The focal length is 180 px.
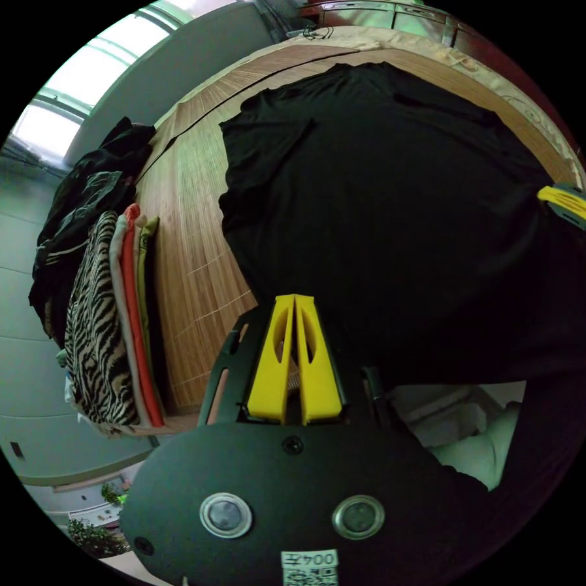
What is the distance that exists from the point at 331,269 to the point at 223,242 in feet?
0.522

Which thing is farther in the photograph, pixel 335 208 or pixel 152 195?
pixel 152 195

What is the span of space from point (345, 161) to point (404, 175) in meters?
0.075

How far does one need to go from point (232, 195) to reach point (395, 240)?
22.7cm

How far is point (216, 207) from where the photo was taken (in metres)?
0.268

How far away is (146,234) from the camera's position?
29.6 centimetres

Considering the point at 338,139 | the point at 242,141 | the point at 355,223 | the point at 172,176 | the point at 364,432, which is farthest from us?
the point at 172,176

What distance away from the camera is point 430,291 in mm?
142

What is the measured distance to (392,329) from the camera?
0.491ft

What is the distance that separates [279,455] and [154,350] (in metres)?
0.315

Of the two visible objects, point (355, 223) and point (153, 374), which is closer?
point (355, 223)

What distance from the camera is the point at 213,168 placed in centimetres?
29.9

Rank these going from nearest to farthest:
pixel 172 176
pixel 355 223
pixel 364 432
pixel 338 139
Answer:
1. pixel 364 432
2. pixel 355 223
3. pixel 338 139
4. pixel 172 176

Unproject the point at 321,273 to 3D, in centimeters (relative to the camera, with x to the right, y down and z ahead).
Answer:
(2.8, -2.0, 18.3)

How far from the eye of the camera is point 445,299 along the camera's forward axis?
136 mm

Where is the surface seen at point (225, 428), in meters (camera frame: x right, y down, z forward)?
(-0.022, 0.043, 0.046)

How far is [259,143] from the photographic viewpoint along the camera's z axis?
0.854ft

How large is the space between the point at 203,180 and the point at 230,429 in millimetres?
399

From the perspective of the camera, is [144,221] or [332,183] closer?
[332,183]

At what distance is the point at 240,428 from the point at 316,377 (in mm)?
37

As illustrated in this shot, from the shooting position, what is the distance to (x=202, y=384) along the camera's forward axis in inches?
8.43

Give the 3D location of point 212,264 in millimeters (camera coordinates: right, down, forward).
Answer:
(-113, -40, 244)

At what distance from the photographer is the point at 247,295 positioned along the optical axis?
0.702ft
